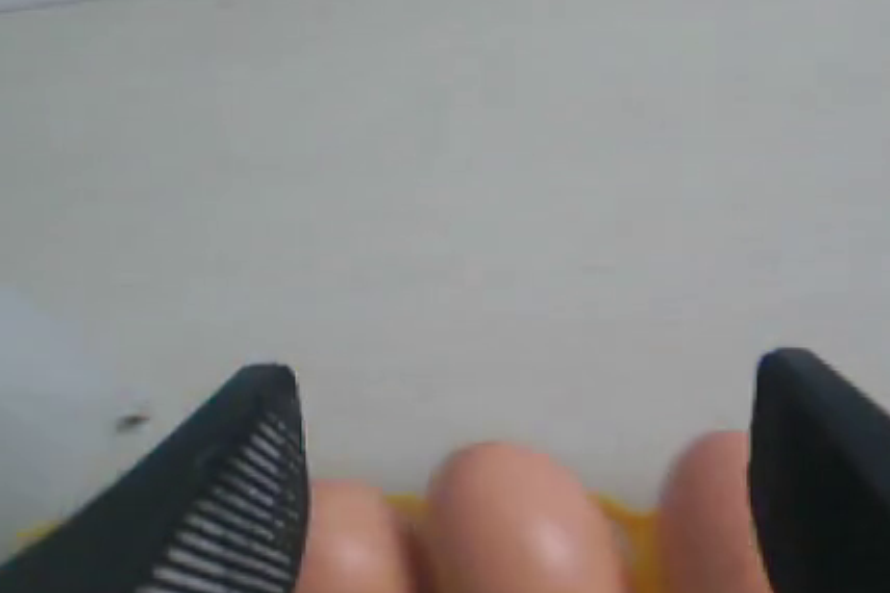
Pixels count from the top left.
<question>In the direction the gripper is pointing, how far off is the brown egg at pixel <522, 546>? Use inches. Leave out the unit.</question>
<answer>2.8</answer>
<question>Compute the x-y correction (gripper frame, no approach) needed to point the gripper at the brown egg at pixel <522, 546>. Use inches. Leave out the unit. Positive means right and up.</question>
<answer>[0.1, -3.1]</answer>
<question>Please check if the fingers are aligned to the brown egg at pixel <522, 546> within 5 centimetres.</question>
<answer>no</answer>
